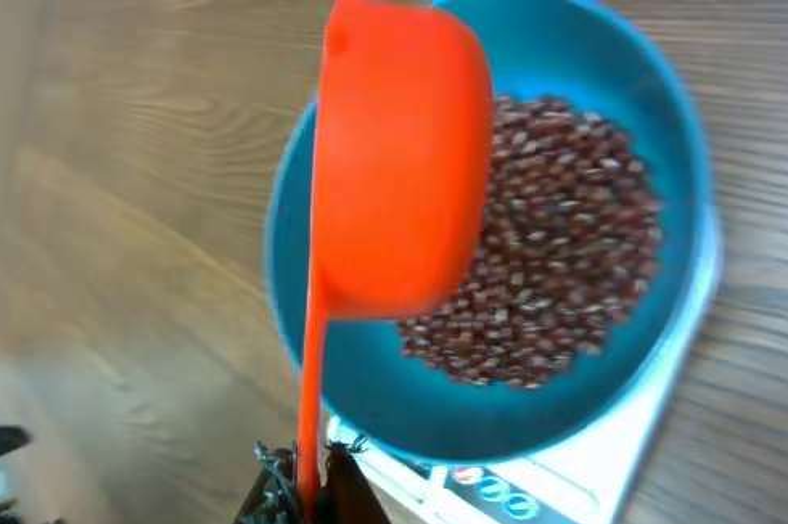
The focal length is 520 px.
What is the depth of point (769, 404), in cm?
19.8
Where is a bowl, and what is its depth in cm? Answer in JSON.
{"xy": [627, 65], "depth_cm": 15.9}
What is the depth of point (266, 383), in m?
0.38
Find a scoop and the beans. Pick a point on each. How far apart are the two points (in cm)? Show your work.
Scoop: at (402, 177), depth: about 8.4 cm
Beans: at (555, 241), depth: about 20.6 cm
Offset across the image: about 7.9 cm
Depth offset = 20.6 - 8.4 = 12.2 cm
Total distance = sqrt(offset across the image^2 + depth offset^2) = sqrt(7.9^2 + 12.2^2) = 14.5 cm
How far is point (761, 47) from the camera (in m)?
0.21
